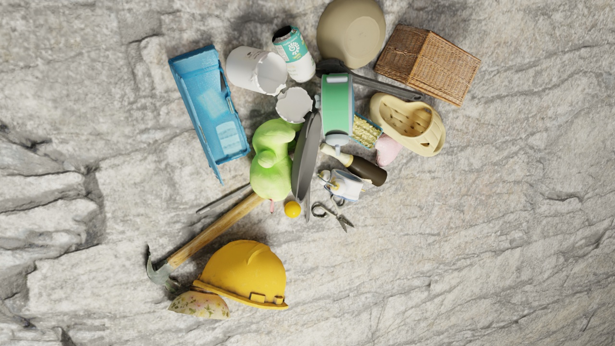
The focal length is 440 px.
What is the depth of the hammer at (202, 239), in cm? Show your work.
Edges: (253, 191), (162, 285)
True span across the line of sight ≈ 29.1 cm
Apparent span = √((253 − 162)² + (285 − 191)²) = 131 px
Depth = focal length × true span / apparent span = 440 × 29.1 / 131 = 97.7 cm
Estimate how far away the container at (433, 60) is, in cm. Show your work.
Edges: (386, 44), (472, 81)
True span across the line of sight ≈ 20.5 cm
Apparent span = √((472 − 386)² + (81 − 44)²) = 94 px
Depth = focal length × true span / apparent span = 440 × 20.5 / 94 = 96.0 cm
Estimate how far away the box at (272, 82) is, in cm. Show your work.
Edges: (230, 52), (312, 109)
True span across the line of sight ≈ 18.2 cm
Apparent span = √((312 − 230)² + (109 − 52)²) = 100 px
Depth = focal length × true span / apparent span = 440 × 18.2 / 100 = 80.1 cm
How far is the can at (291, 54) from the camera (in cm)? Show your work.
Edges: (281, 27), (308, 80)
True span across the line of sight ≈ 11.4 cm
Apparent span = √((308 − 281)² + (80 − 27)²) = 59 px
Depth = focal length × true span / apparent span = 440 × 11.4 / 59 = 85.0 cm
